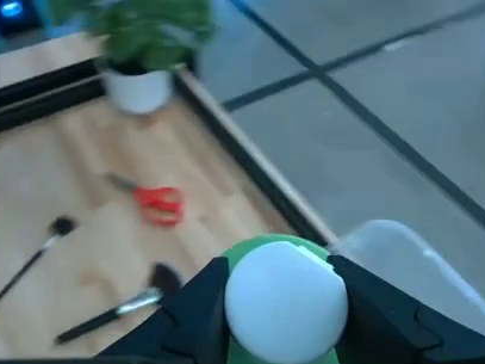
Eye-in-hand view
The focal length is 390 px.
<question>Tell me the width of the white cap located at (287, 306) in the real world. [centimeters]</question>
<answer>I'd estimate 2.7 cm.</answer>
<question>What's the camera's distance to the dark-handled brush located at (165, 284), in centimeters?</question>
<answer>Around 45.6 cm.</answer>
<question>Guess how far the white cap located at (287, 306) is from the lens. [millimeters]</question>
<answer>The depth is 81 mm.</answer>
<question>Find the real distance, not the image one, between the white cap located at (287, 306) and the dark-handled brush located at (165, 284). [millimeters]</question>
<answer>About 395 mm, straight-line.</answer>
